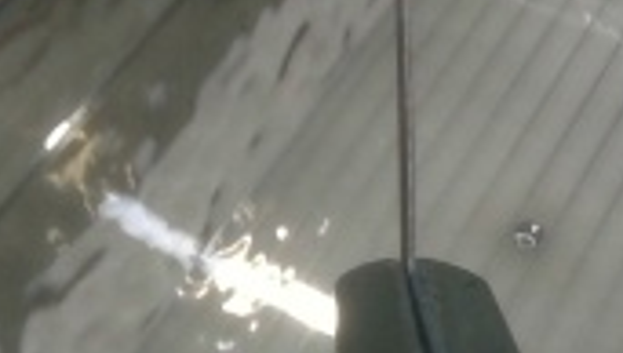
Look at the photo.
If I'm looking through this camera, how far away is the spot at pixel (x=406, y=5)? around 252 mm
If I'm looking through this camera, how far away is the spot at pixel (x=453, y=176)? around 222 mm
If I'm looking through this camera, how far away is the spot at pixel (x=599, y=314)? around 197 mm
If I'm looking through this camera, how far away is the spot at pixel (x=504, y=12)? around 248 mm
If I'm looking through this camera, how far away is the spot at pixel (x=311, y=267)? around 215 mm
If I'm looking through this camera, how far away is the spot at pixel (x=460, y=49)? around 243 mm
